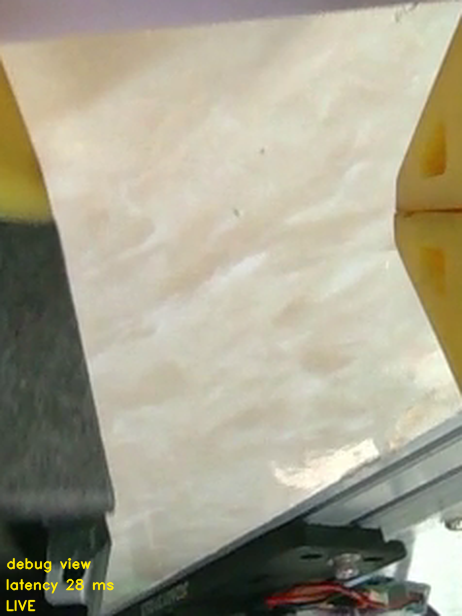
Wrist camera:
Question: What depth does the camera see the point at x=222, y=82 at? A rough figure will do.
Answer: Approximately 5 inches.

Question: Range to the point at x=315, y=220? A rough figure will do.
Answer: Approximately 6 inches.

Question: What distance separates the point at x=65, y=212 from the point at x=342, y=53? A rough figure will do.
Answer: Approximately 2 inches.

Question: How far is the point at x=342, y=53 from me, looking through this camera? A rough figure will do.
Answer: Approximately 5 inches.

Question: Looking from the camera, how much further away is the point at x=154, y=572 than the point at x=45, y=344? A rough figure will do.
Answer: Approximately 11 inches.

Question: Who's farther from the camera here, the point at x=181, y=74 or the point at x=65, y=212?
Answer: The point at x=65, y=212.

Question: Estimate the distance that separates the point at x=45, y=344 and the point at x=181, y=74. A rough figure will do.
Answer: Approximately 2 inches.

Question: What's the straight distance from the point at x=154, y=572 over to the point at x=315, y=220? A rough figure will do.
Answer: Approximately 10 inches.

